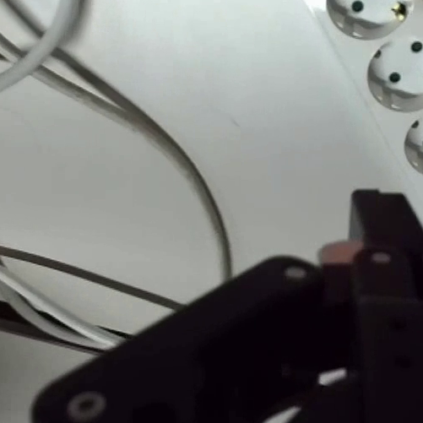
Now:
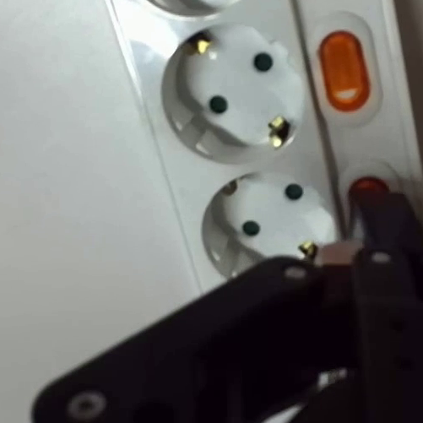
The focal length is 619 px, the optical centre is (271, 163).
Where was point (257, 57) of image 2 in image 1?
[413, 44]
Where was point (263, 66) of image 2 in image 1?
[417, 48]
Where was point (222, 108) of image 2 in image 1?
[397, 78]
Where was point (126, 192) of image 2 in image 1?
[343, 141]
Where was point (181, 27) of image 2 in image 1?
[371, 46]
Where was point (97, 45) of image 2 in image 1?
[308, 60]
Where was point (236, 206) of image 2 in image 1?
[419, 132]
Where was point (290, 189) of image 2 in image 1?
out of view
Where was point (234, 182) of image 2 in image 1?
[416, 120]
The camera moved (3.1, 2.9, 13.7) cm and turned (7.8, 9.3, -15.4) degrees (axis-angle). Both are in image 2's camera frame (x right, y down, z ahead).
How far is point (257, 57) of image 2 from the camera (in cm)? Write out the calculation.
Match in image 1: (413, 44)
Lens distortion: small
Without the rotation = (413, 44) rotated by (-7.8, -9.3, 15.4) degrees = (324, 158)
Disparity in y = 158 − 57 = 101 px
Pixels from centre = 158 − 163 = -5 px
Depth = (focal length × move down − pixels from centre × move ahead) ÷ disparity = (619 × 2.9 − (-5) × 13.7) ÷ 101 = (1795.1 − (-68.5)) ÷ 101 = 1863.6 ÷ 101 = 18.5 cm
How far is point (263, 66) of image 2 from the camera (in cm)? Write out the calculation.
Match in image 1: (417, 48)
Lens distortion: small
Without the rotation = (417, 48) rotated by (-7.8, -9.3, 15.4) degrees = (327, 163)
Disparity in y = 163 − 66 = 97 px
Pixels from centre = 163 − 163 = 0 px
Depth = (focal length × move down − pixels from centre × move ahead) ÷ disparity = (619 × 2.9 − 0 × 13.7) ÷ 97 = (1795.1 − 0) ÷ 97 = 1795.1 ÷ 97 = 18.5 cm
